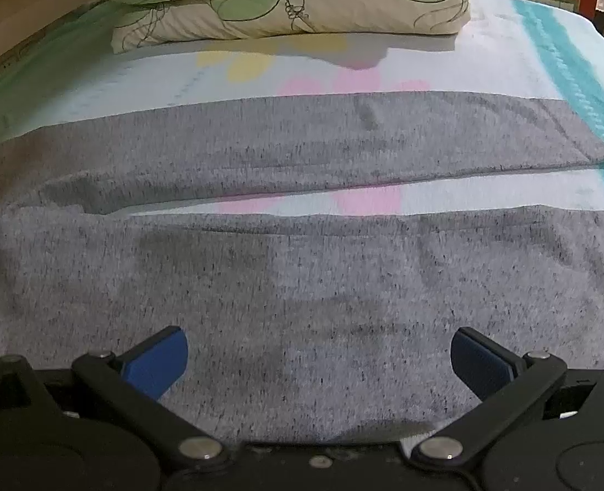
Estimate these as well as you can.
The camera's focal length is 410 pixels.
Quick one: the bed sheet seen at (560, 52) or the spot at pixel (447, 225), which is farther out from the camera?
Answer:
The bed sheet seen at (560, 52) is the more distant one.
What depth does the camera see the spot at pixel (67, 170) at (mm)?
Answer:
That's 401 mm.
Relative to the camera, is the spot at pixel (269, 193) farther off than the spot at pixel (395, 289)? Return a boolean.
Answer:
True
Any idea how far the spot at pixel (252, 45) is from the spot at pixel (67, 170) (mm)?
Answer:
Somewhere around 344 mm.
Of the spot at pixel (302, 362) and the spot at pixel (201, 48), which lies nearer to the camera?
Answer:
the spot at pixel (302, 362)
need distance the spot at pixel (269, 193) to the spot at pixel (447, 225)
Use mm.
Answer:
It comes to 144 mm.
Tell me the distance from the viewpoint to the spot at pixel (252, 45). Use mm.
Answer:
585 mm or so.
